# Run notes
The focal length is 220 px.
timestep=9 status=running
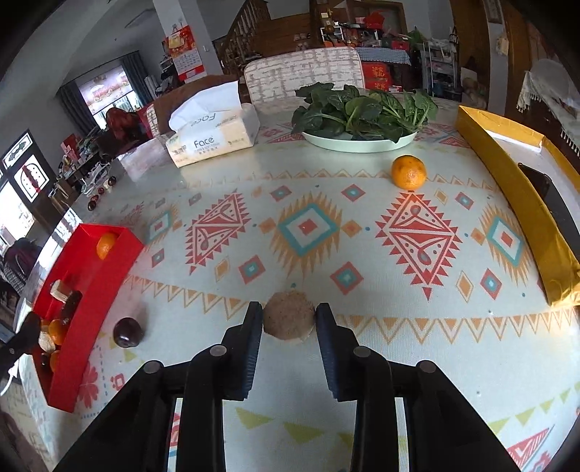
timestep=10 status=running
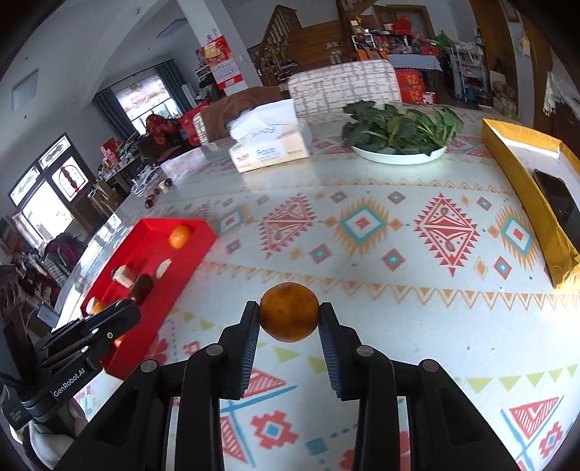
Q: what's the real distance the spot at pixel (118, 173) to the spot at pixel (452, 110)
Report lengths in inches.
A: 192.5 inches
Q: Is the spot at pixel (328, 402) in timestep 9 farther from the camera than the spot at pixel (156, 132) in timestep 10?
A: no
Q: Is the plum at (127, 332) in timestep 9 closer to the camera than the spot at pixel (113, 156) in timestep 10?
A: yes
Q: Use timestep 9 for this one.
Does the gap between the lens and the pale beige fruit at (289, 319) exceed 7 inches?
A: no
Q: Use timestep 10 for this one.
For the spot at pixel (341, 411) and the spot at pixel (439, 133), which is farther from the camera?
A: the spot at pixel (439, 133)
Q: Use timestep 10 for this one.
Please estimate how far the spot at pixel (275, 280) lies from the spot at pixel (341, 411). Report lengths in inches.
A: 5.3 inches
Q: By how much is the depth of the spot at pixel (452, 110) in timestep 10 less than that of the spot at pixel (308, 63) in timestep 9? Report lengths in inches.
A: 13.7 inches
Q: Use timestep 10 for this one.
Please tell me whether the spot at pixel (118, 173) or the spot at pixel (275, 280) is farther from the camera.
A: the spot at pixel (118, 173)
